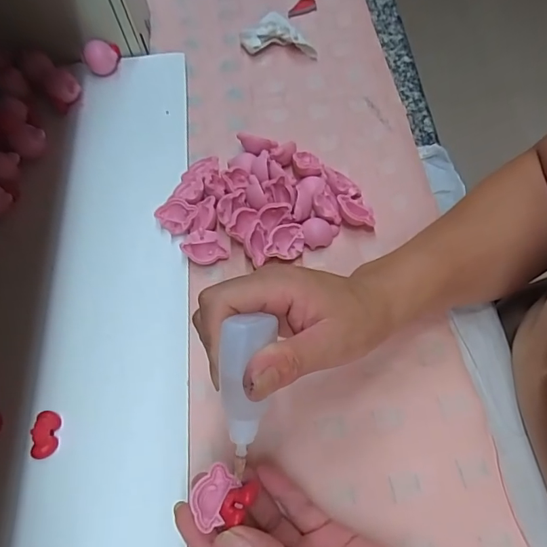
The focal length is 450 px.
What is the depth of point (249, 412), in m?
0.208
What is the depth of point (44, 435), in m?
0.297
